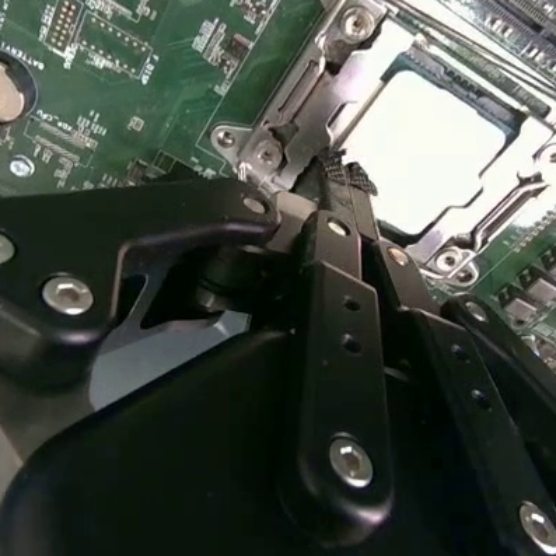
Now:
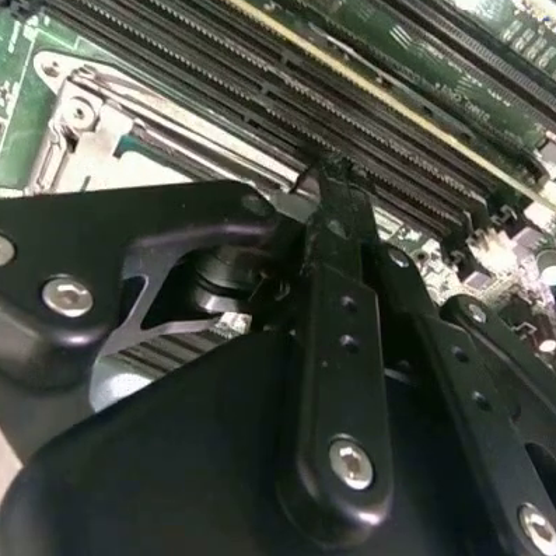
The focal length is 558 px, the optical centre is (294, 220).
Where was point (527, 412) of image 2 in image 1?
on the gripper
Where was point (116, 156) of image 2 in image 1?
[384, 79]
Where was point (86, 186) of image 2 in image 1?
[336, 116]
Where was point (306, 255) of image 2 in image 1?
on the gripper
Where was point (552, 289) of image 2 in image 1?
out of view
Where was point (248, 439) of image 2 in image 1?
on the gripper
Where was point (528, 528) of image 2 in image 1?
on the gripper
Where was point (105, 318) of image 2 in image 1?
on the gripper
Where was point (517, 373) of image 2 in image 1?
on the gripper
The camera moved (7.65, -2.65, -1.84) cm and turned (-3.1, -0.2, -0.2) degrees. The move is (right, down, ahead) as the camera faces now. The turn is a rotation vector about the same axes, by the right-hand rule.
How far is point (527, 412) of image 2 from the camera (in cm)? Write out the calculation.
Same point in image 1: it moves with the camera, so can't triangulate
Depth: about 9.8 cm
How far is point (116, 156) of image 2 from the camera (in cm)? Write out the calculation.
Same point in image 1: (384, 79)
Lens distortion: small
Corrected for the turn = (384, 79) rotated by (3.1, 0.2, 0.2) degrees = (388, 47)
Parallax in x = 388 - 116 = 272 px
Pixels from centre = 388 - 294 = 94 px
Depth = (focal length * move right - pixels from centre * move ahead) / parallax = (558 * 7.65 - 94 * (-1.84)) / 272 = (4268.7 - (-172.96)) / 272 = 4441.66 / 272 = 16.3 cm
